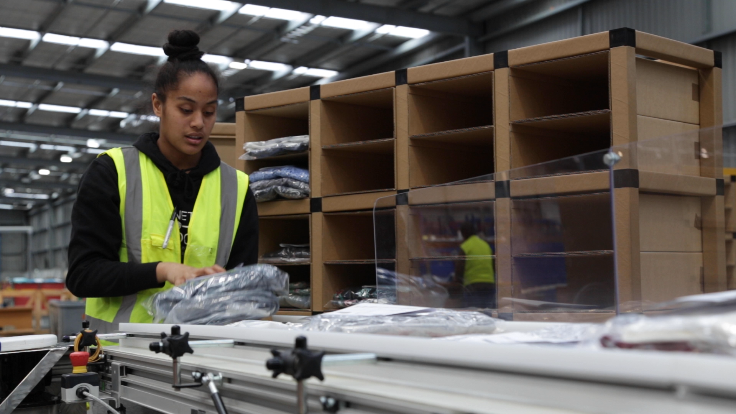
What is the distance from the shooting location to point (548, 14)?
274 inches

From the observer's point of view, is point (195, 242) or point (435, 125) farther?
point (435, 125)

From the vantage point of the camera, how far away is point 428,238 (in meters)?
2.21

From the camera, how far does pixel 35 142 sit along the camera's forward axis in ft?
44.6

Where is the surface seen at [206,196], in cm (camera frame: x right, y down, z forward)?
(-42, -3, 185)

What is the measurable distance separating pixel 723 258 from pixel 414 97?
169 centimetres

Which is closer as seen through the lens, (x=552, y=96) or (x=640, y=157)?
(x=640, y=157)

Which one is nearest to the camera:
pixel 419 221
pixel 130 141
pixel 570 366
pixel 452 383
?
pixel 570 366

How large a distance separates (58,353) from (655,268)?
136cm

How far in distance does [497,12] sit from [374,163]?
4458mm

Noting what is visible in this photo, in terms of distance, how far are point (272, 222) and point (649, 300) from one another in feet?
7.05

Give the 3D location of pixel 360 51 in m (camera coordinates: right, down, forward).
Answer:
(-0.09, -1.89, 8.62)

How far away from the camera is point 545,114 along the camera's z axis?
8.94ft

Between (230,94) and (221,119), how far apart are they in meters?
1.81

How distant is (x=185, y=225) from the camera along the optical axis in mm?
1809

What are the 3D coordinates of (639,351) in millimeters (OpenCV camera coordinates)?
(248, 133, 650)

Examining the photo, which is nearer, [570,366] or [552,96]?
[570,366]

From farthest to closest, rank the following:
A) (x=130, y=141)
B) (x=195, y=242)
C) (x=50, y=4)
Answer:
1. (x=130, y=141)
2. (x=50, y=4)
3. (x=195, y=242)

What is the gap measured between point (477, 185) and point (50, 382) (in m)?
1.20

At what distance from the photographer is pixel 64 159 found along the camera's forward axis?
587 inches

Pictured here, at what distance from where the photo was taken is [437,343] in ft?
2.66

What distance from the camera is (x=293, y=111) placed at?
3.43 m

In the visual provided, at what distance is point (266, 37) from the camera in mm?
8102
